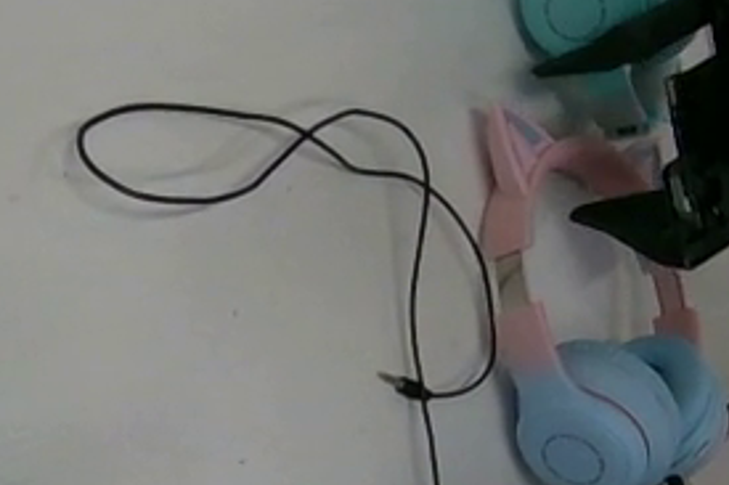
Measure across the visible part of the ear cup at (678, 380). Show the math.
Actual span ≈ 7.5 cm
Endpoints: (660, 334), (708, 457)
Span in pixels = √((708 - 660)² + (457 - 334)²) = 132 px
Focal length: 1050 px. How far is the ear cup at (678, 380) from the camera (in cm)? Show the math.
Depth = focal length × actual span / span in pixels = 1050 × 7.5 / 132 = 59.7 cm
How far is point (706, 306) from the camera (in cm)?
75.1
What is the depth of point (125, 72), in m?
0.396
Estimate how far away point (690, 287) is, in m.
0.735
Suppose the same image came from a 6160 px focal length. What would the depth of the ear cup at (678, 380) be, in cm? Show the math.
Depth = focal length × actual span / span in pixels = 6160 × 7.5 / 132 = 350.0 cm
